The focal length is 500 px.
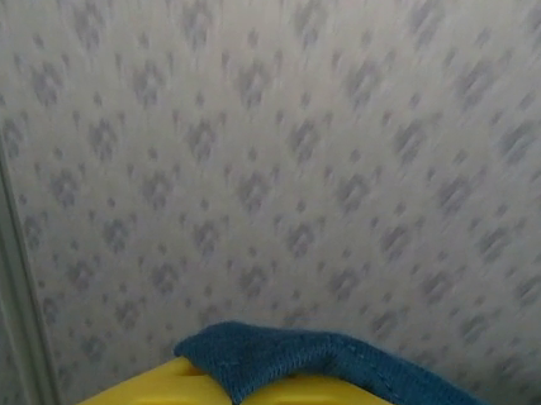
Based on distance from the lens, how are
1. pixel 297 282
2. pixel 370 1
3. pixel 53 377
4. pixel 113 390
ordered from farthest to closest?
pixel 53 377 > pixel 297 282 > pixel 370 1 > pixel 113 390

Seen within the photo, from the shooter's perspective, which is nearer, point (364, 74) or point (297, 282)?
point (364, 74)

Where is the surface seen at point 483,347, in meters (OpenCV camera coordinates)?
(0.282, 0.193, 0.690)

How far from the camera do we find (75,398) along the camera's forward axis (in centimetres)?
75.3

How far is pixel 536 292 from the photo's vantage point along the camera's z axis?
650 millimetres

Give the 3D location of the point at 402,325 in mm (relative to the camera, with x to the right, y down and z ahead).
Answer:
(173, 163, 677)

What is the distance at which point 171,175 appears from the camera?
583 mm

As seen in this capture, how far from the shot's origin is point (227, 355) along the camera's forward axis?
84mm

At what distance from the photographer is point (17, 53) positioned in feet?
1.695

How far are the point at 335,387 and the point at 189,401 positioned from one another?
0.022 metres

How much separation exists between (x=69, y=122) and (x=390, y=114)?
36.2cm

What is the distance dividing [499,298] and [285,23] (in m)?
0.434

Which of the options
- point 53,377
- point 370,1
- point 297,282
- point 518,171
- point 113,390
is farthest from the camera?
point 53,377

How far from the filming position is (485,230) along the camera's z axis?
24.09 inches

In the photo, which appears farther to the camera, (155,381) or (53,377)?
(53,377)

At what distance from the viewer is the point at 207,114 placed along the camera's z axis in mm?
549

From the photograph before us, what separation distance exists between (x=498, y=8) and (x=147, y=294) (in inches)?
20.70

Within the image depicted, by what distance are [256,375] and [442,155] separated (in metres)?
0.536

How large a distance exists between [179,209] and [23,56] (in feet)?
0.809

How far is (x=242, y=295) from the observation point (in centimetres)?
65.9

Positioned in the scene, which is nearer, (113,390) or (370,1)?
(113,390)

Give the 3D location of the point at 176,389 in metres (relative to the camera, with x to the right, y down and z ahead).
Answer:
(-0.014, 0.028, 0.073)

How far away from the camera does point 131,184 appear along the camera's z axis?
0.588 meters
